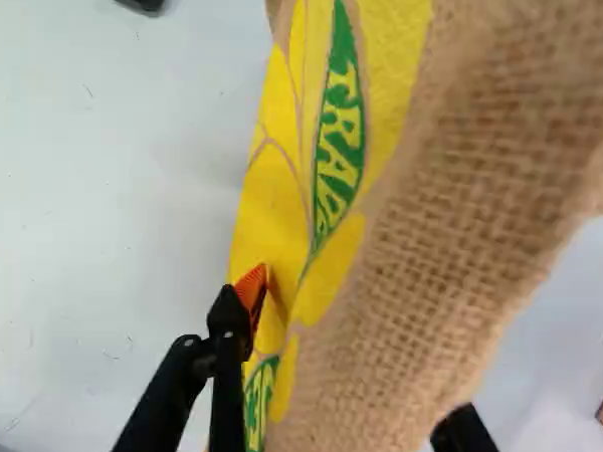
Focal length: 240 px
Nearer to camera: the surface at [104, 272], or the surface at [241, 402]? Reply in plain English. the surface at [241, 402]
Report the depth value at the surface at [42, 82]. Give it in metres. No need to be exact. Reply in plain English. Approximately 0.27 m.
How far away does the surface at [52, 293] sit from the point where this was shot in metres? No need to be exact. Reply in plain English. Depth: 0.31 m.
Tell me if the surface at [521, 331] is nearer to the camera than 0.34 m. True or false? False
